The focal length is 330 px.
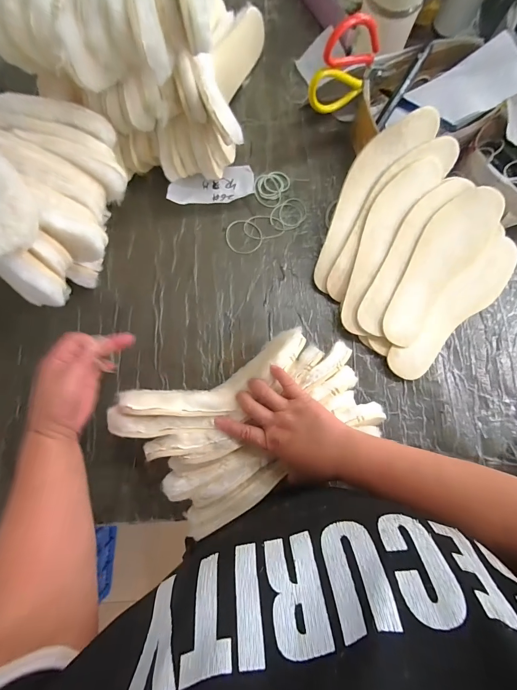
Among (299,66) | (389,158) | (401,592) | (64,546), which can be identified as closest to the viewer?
(401,592)

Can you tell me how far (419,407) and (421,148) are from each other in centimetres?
37.0

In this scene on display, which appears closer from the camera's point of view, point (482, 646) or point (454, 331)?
point (482, 646)

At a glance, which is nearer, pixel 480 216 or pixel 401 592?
pixel 401 592

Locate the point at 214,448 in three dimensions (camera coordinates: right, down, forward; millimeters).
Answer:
(-55, 129, 409)

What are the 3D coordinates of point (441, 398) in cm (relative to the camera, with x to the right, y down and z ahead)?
(27.9, 8.1, 49.8)

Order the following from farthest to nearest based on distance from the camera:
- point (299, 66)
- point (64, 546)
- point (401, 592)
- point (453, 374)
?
point (299, 66), point (453, 374), point (64, 546), point (401, 592)

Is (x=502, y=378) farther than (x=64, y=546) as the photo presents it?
Yes

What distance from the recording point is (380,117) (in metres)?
0.485

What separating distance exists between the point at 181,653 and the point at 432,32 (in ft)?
2.945

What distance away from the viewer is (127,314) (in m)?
0.531

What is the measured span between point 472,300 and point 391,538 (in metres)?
0.423

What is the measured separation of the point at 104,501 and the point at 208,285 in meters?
0.365

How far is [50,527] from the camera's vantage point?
0.323 meters

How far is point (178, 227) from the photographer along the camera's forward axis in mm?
547

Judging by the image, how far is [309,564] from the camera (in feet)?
0.728

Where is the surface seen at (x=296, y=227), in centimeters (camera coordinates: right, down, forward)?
(6.3, -19.7, 54.7)

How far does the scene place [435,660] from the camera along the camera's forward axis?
164 mm

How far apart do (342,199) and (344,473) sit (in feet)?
1.244

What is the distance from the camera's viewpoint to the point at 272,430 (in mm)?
384

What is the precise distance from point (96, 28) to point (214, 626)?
0.503 meters

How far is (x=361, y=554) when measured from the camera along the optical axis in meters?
0.217

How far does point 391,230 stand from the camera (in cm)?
49.0
